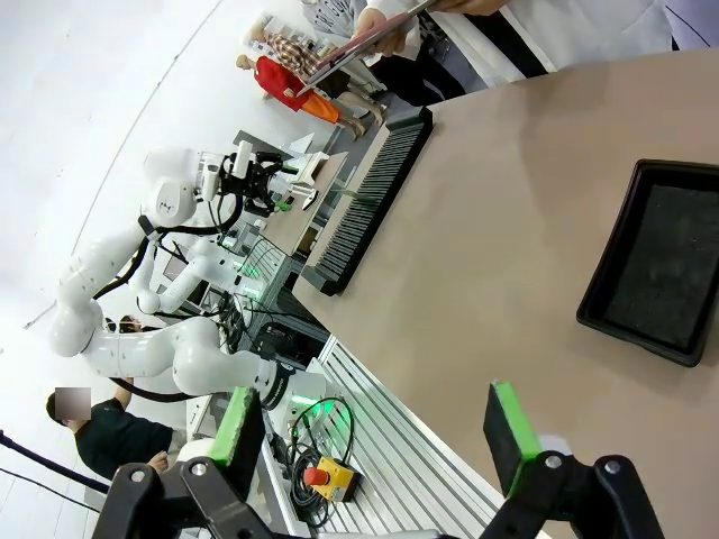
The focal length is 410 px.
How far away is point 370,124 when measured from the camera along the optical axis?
14.333ft

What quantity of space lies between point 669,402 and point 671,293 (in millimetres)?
96

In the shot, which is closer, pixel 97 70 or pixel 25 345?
pixel 25 345

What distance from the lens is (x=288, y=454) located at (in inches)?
39.18

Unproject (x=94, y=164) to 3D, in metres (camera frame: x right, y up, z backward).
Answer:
(-3.341, 1.419, -4.176)

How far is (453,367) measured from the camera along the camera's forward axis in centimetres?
50.2

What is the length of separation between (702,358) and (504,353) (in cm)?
23.0

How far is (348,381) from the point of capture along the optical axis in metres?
0.980

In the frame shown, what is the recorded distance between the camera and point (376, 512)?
68.1 cm

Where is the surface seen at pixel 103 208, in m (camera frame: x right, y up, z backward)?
(-3.256, 0.878, -4.359)

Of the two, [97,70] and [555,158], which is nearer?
[555,158]

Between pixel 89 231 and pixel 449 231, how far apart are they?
17.111 ft

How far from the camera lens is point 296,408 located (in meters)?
0.973

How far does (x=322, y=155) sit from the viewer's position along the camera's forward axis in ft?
7.373

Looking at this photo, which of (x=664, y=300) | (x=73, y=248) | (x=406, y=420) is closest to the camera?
(x=664, y=300)

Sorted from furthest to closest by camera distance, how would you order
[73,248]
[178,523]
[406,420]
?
[73,248] > [406,420] > [178,523]

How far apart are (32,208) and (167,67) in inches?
99.90

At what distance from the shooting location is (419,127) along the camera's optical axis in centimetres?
87.2

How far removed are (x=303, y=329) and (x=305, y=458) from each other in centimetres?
128.2

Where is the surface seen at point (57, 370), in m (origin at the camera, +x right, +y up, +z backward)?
(-3.118, -0.948, -3.259)

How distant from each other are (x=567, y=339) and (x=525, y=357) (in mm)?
55

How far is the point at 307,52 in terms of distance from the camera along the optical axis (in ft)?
11.765

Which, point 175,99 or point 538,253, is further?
point 175,99
